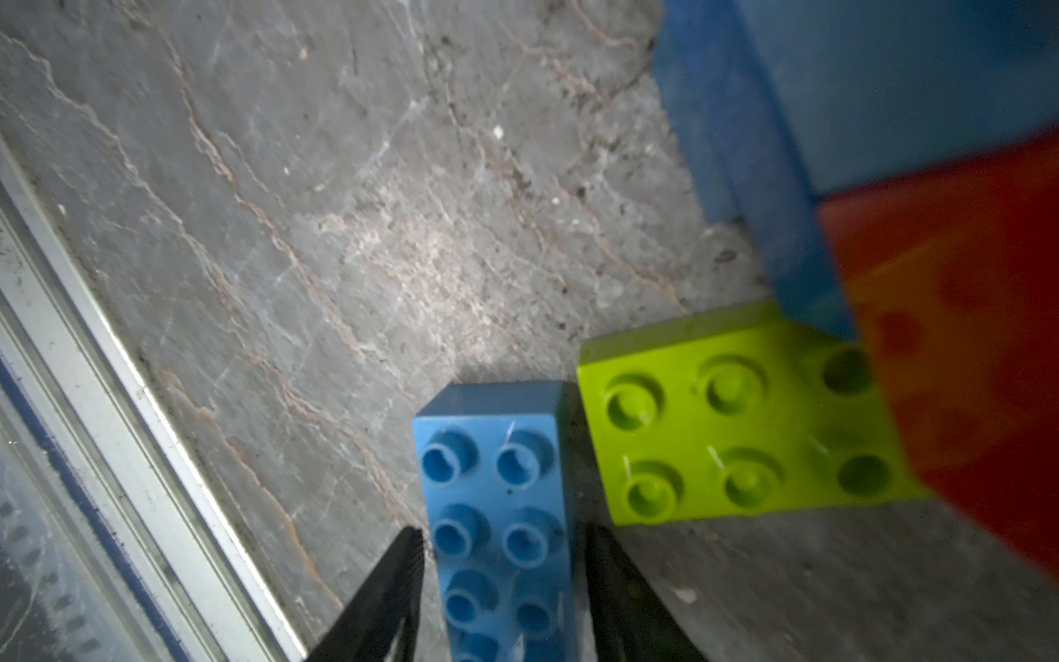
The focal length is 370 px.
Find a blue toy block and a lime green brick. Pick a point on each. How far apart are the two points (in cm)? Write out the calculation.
Blue toy block: at (491, 433), depth: about 8.0 cm
Lime green brick: at (737, 412), depth: about 6.3 cm
Offset in the image plane: about 4.3 cm
Depth offset = 8.0 - 6.3 = 1.7 cm
Straight-line distance = sqrt(offset in the image plane^2 + depth offset^2) = sqrt(4.3^2 + 1.7^2) = 4.6 cm
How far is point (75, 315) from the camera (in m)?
0.128
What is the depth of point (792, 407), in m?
0.061
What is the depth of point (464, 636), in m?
0.089
